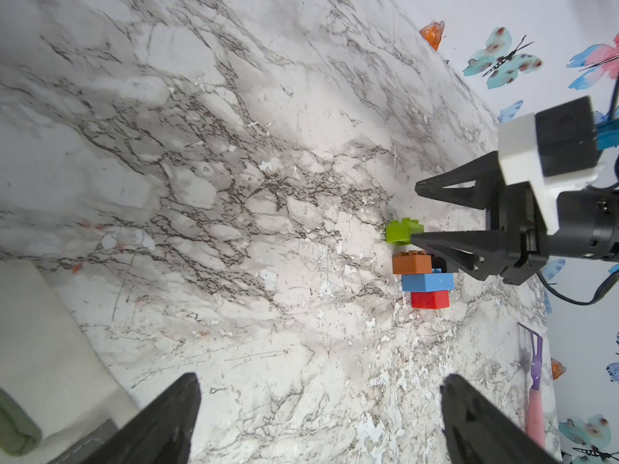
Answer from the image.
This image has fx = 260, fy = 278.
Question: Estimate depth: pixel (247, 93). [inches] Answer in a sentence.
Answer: The camera sees pixel (247, 93) at a depth of 9.0 in.

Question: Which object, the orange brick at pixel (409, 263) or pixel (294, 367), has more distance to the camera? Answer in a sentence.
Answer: Checking the orange brick at pixel (409, 263) against pixel (294, 367), the farther from the camera turns out to be the orange brick at pixel (409, 263).

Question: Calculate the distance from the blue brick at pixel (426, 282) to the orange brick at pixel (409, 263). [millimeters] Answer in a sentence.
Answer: The blue brick at pixel (426, 282) and the orange brick at pixel (409, 263) are 27 mm apart.

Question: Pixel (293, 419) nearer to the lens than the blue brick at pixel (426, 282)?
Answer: Yes

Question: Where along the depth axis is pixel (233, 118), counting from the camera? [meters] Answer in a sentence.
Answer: The distance between the lens and pixel (233, 118) is 0.218 m.

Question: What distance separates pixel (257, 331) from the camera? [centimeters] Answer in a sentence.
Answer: The camera sees pixel (257, 331) at a depth of 20.3 cm.

